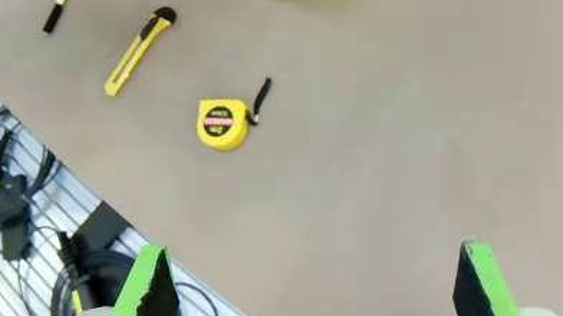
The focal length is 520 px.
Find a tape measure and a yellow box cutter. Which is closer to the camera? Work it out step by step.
Tape measure: at (226, 119), depth: about 60.3 cm
Yellow box cutter: at (164, 16), depth: about 69.4 cm
Compare the depths: 60.3 < 69.4
Closer to the camera: tape measure
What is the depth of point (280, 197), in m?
0.579
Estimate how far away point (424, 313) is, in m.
0.500
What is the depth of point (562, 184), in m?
0.514
